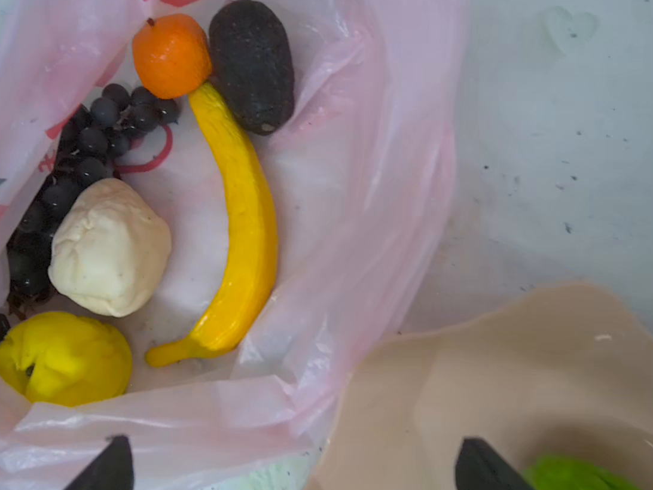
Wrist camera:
<question>As seen from the camera, a string stretched from the gripper to the lemon seen at (x=61, y=356) would run in which direction, right or left?</question>
<answer>left</answer>
<question>If a cursor that belongs on the lemon seen at (x=61, y=356) sat on the dark avocado seen at (x=253, y=75) instead, which way would it be off, left or right?</question>
<answer>right</answer>
